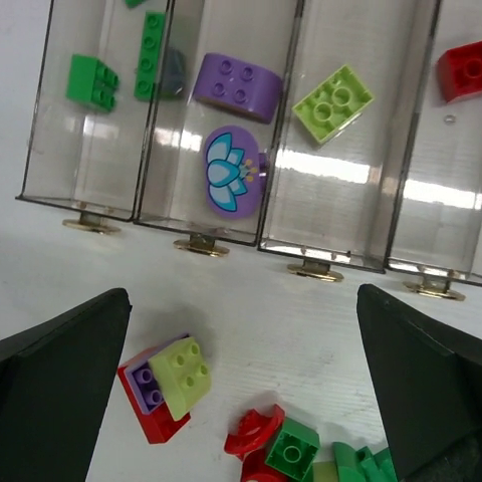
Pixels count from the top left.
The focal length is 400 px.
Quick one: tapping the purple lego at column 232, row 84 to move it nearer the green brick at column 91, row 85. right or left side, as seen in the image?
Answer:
Right
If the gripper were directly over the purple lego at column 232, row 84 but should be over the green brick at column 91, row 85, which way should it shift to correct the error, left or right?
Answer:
Left
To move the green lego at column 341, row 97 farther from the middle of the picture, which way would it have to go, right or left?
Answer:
Right
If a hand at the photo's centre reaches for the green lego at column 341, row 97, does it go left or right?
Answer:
Right
